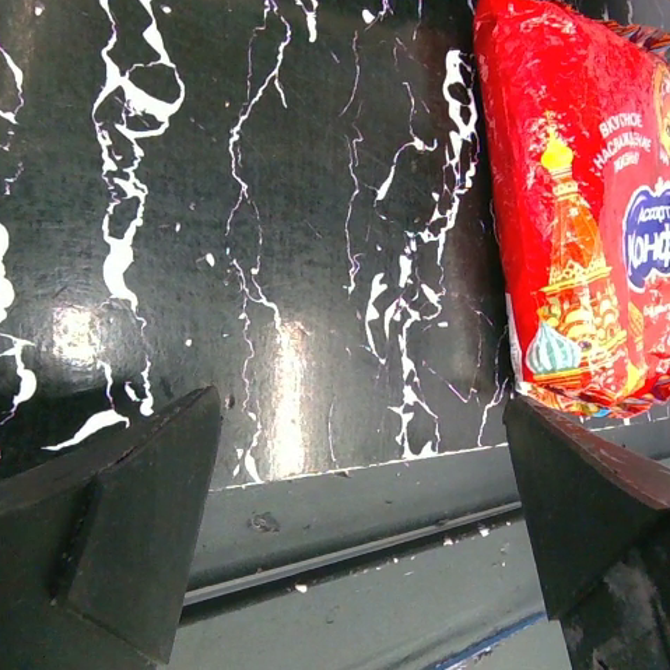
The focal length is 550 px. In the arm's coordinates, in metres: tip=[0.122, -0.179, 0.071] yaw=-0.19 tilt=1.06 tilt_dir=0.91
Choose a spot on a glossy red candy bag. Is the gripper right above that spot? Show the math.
Glossy red candy bag: at (583, 104)
Where the gripper would land: (250, 393)
Error right in the image: about 0.151 m
Error up in the image: about 0.138 m
Image right, in the arm's axes = (cos(yaw), sin(yaw)) = (cos(-0.19), sin(-0.19)) = (0.982, -0.189)
Image up, in the arm's axes = (-sin(yaw), cos(yaw)) = (0.189, 0.982)
Move = error right * image right + error up * image up = 0.151 * (0.982, -0.189) + 0.138 * (0.189, 0.982) = (0.174, 0.107) m
Goal = tip + move = (0.122, -0.179) + (0.174, 0.107) = (0.296, -0.072) m
Distance to move = sqrt(0.174^2 + 0.107^2) = 0.204 m
Lined up (within 0.02 m)? 0.204 >= 0.02, so no
